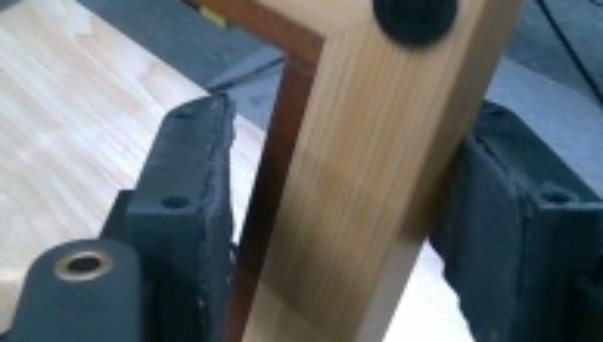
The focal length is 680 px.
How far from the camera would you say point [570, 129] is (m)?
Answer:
Approximately 1.27 meters.
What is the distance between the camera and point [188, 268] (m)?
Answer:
Approximately 0.07 meters.
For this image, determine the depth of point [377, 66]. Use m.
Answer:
Approximately 0.08 meters.
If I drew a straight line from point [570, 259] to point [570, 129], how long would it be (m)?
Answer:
Approximately 1.29 meters.
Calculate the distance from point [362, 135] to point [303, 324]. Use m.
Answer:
Approximately 0.03 meters.
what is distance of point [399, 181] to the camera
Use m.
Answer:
Approximately 0.08 meters.
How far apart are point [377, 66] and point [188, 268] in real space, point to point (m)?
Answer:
Approximately 0.03 meters.
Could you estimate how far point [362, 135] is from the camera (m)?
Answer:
Approximately 0.08 meters.
